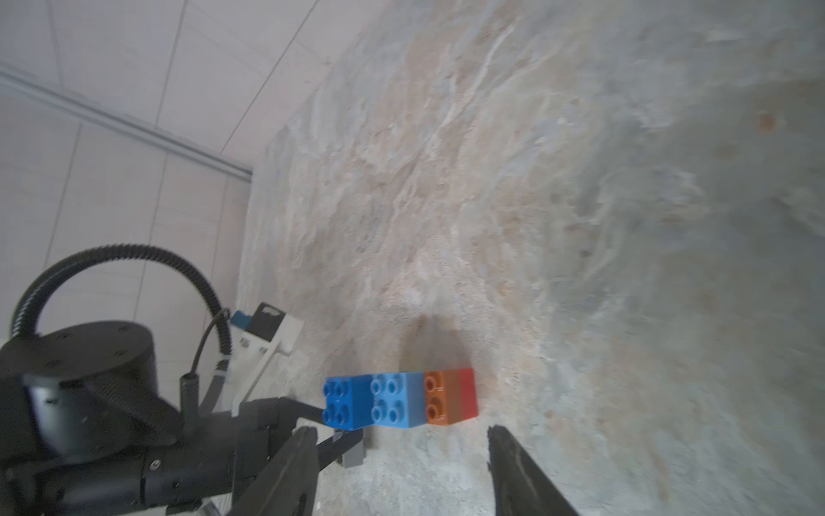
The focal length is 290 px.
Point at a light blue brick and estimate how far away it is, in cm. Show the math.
Location: (399, 398)
Edges: (373, 401), (425, 399)
Size in the image = sqrt((425 - 373)^2 + (401 - 399)^2) = 52 px
True size: about 3.7 cm
Depth = focal length * true size / size in the image = 290 * 3.7 / 52 = 20.6 cm
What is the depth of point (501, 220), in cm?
22.4
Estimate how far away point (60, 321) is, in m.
0.55
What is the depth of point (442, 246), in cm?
26.2
